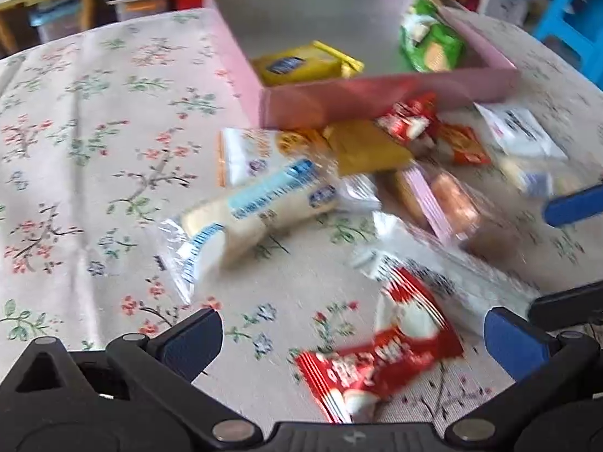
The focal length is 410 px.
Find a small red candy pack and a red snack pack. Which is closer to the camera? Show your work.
Small red candy pack: pixel (407, 117), depth ≈ 27.3 cm
Red snack pack: pixel (384, 359), depth ≈ 17.9 cm
Depths: 17.9 < 27.3
Closer to the camera: red snack pack
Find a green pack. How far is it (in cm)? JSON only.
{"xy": [427, 39], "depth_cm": 35.5}
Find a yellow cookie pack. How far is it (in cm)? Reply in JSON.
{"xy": [301, 63], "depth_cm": 30.7}
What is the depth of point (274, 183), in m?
0.227
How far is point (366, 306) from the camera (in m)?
0.215
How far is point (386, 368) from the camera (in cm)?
17.8
